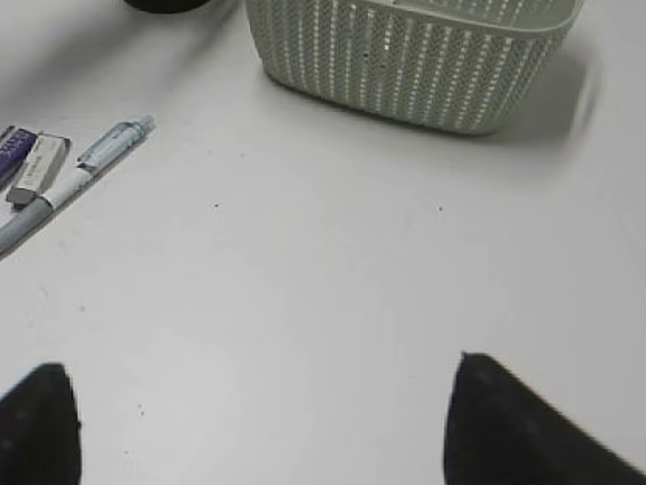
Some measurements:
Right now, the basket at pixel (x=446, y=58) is 36 cm from the gripper tips.
